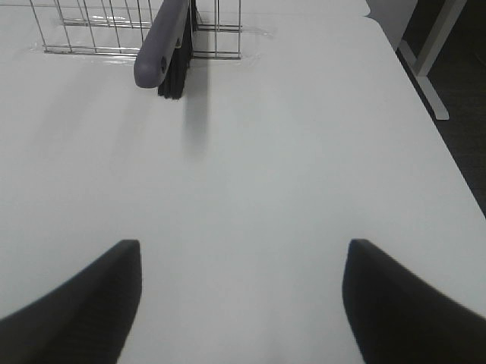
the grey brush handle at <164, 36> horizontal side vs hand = Left.
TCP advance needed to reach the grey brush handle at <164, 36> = 319 mm.
